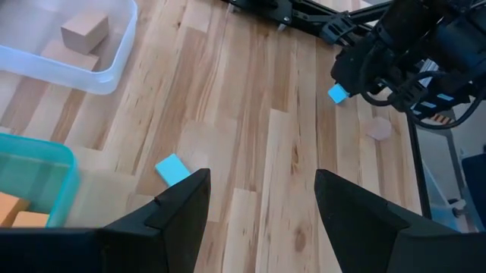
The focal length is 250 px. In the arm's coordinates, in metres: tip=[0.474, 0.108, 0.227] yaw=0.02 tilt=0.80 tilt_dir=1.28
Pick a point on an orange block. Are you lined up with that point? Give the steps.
Orange block: pixel (29, 219)
Going straight down, the gripper lands at: (199, 222)
Offset right in the image ≈ -0.170 m
Offset up in the image ≈ -0.004 m
Image right, in the arm's axes = (cos(yaw), sin(yaw)) = (cos(0.02), sin(0.02)) = (1.000, 0.020)
Image up, in the arm's axes = (-sin(yaw), cos(yaw)) = (-0.020, 1.000)
Move = offset right · image right + offset up · image up = -0.170 · (1.000, 0.020) + (-0.004) · (-0.020, 1.000) = (-0.170, -0.007) m
Target = tip + move = (0.474, 0.108) + (-0.170, -0.007) = (0.304, 0.101) m
Length of the move = √((-0.170)² + (-0.007)²) = 0.170 m
Lined up (within 0.02 m)? 0.170 ≥ 0.02, so no
